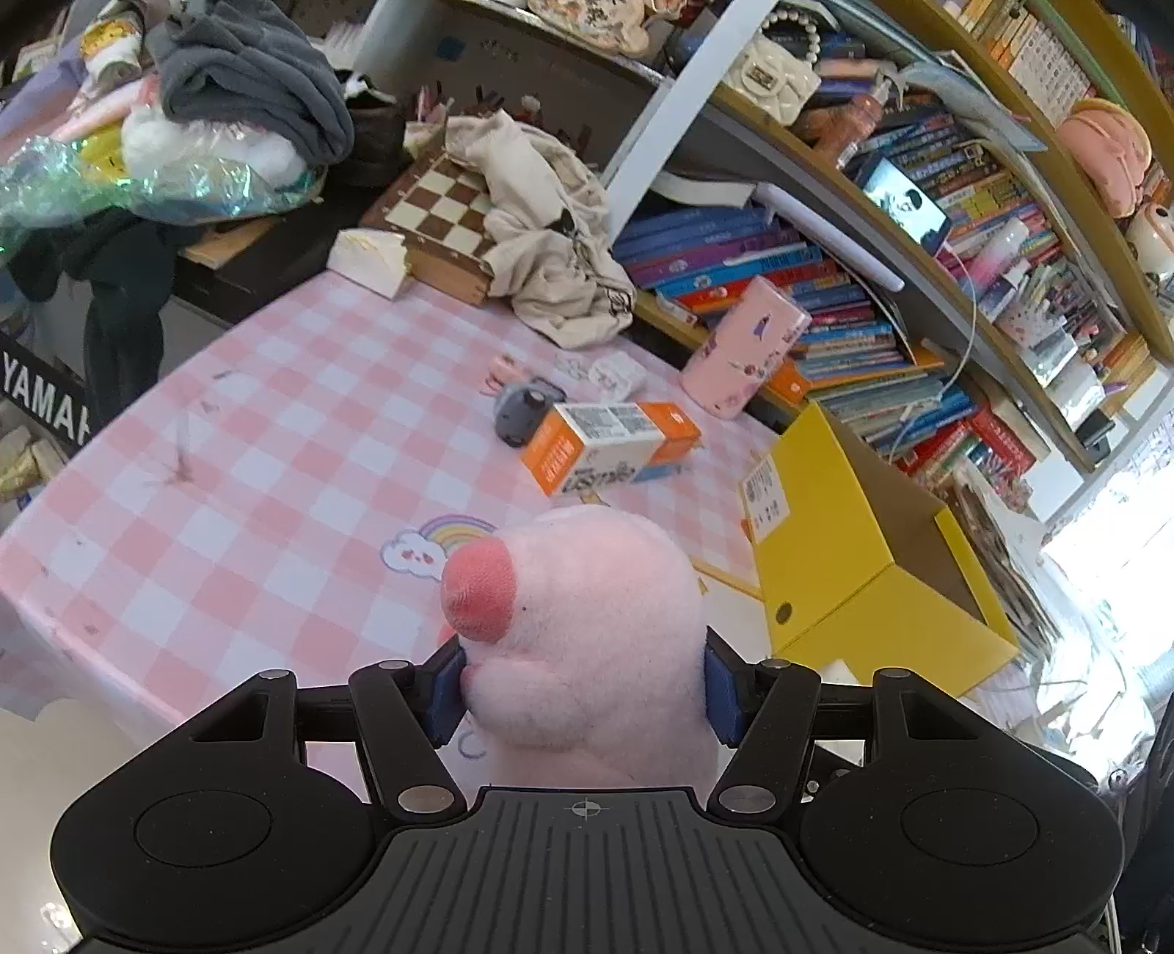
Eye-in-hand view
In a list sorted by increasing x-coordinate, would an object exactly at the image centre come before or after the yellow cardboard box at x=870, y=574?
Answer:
before
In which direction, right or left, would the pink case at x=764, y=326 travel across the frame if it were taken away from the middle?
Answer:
right
